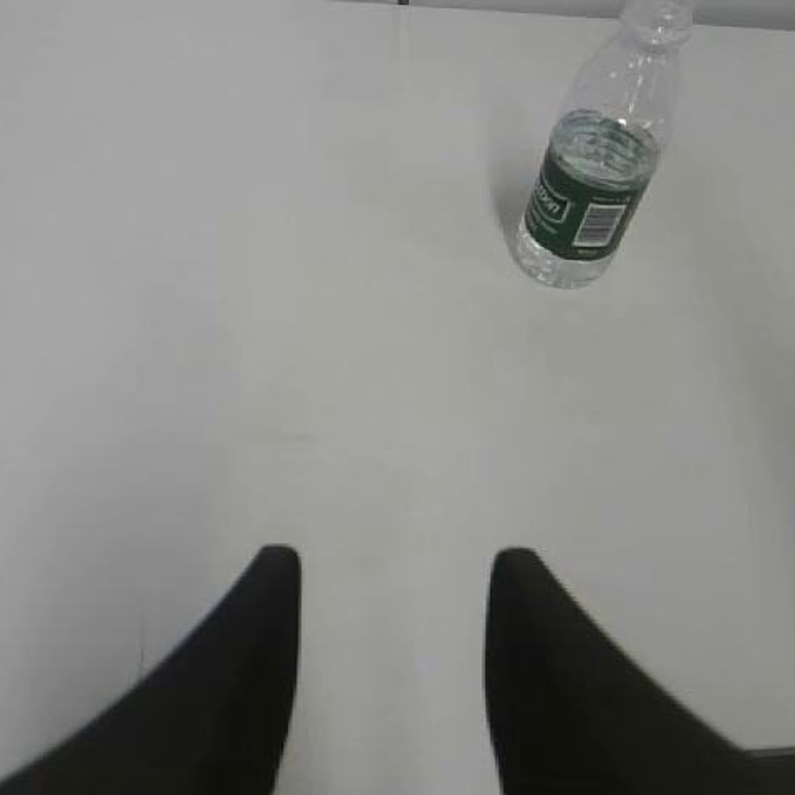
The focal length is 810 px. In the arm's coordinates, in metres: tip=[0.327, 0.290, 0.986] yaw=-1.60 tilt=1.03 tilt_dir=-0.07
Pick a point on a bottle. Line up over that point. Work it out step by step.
Bottle: at (587, 187)
Where the gripper would land: below the picture
Error right in the picture ≈ 0.110 m
Error up in the picture ≈ 0.284 m
Picture right, in the arm's axes = (cos(yaw), sin(yaw)) = (cos(-1.60), sin(-1.60)) = (-0.029, -1.000)
Picture up, in the arm's axes = (-sin(yaw), cos(yaw)) = (1.000, -0.029)
Move = error right × picture right + error up × picture up = 0.110 × (-0.029, -1.000) + 0.284 × (1.000, -0.029) = (0.281, -0.118) m
New position = tip + move = (0.327, 0.290) + (0.281, -0.118) = (0.608, 0.172) m
Length of the move = √(0.281² + (-0.118)²) = 0.305 m
Already lined up (within 0.02 m)? 0.305 ≥ 0.02, so no
